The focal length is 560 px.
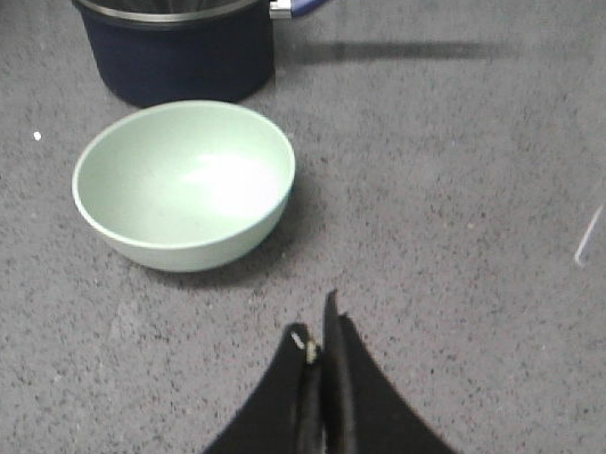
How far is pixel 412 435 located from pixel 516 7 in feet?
2.06

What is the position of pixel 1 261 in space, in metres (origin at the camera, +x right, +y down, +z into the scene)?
(-0.194, 0.022, 0.368)

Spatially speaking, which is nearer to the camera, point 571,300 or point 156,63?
point 571,300

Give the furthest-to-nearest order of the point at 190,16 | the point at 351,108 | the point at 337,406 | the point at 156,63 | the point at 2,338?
the point at 351,108
the point at 156,63
the point at 190,16
the point at 2,338
the point at 337,406

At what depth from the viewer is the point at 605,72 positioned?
0.52m

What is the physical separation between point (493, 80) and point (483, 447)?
34.0cm

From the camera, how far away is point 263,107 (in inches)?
18.91

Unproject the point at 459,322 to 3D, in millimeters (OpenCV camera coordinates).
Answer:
(93, 57, 335)

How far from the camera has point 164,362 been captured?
0.32 m

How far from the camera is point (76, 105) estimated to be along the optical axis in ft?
1.58

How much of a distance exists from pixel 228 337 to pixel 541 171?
26.6 cm

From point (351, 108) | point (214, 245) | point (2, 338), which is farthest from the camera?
point (351, 108)

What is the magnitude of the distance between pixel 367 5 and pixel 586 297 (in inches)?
15.67

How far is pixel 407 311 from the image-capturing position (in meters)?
0.34

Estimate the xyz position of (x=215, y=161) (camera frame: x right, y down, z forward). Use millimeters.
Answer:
(-64, -48, 409)

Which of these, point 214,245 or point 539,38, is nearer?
point 214,245

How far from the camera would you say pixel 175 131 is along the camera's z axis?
396 millimetres

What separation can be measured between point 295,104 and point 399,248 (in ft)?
0.58

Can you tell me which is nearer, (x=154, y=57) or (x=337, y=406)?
(x=337, y=406)

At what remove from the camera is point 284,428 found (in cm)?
7.6

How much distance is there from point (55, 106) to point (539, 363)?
1.377 ft

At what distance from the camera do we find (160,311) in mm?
343

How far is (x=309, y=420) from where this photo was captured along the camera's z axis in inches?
3.39
